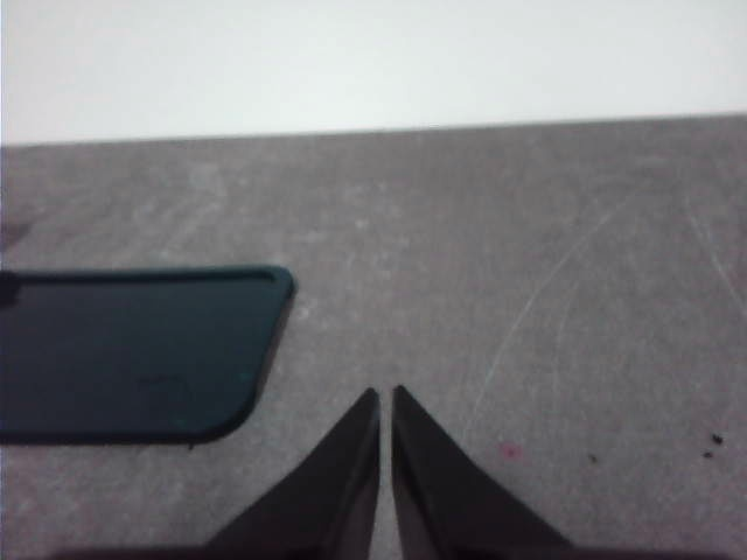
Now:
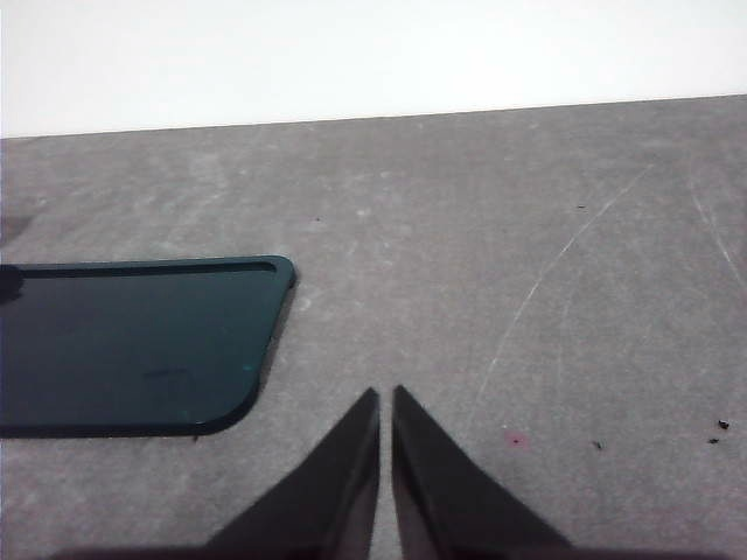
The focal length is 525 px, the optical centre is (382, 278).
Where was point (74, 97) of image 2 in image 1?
[75, 105]
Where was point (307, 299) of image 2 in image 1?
[305, 309]
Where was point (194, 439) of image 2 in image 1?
[189, 447]
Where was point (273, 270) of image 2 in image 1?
[271, 279]
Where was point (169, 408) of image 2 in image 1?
[165, 417]
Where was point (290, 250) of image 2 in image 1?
[288, 260]
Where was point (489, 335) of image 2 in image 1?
[486, 347]
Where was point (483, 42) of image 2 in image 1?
[482, 58]
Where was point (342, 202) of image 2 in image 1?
[341, 213]
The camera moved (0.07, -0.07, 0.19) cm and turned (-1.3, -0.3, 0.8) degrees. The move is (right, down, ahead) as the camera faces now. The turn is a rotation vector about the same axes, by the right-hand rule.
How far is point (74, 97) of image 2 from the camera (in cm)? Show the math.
Match in image 1: (75, 105)
Lens distortion: small
With the camera's turn undone = (75, 105) rotated by (1.3, 0.3, -0.8) degrees = (74, 97)
Parallax in x = 74 - 74 = 0 px, too small to triangulate
Depth by eye ≈ 68.0 cm
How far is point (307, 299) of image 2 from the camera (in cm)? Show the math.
Match in image 1: (305, 309)
Lens distortion: small
With the camera's turn undone = (305, 309) rotated by (1.3, 0.3, -0.8) degrees = (308, 298)
Parallax in x = 308 - 307 = 1 px, too small to triangulate
Depth by eye ≈ 35.9 cm
